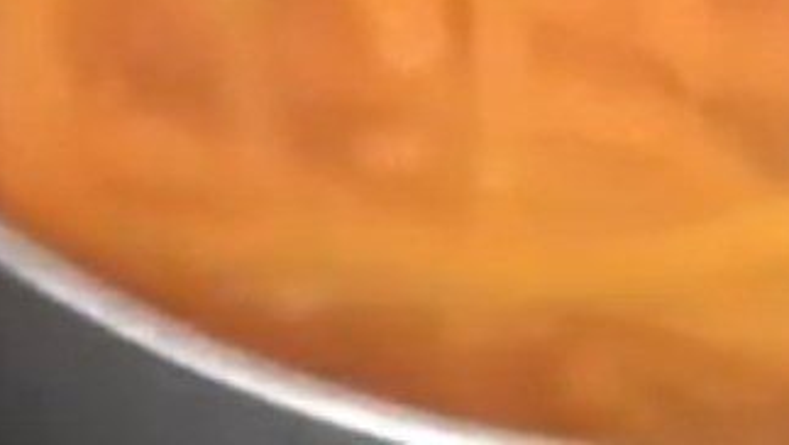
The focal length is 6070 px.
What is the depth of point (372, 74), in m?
0.635
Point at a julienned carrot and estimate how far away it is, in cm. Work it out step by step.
Position in the image: (475, 262)
Opposite edges: (128, 223), (787, 257)
Apparent size = √((787 − 128)² + (257 − 223)²) = 660 px
Physical size ≈ 6.7 cm
Distance from the camera = focal length × physical size / apparent size = 6070 × 6.7 / 660 = 61.6 cm
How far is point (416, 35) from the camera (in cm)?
63.6
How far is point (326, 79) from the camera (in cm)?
63.5
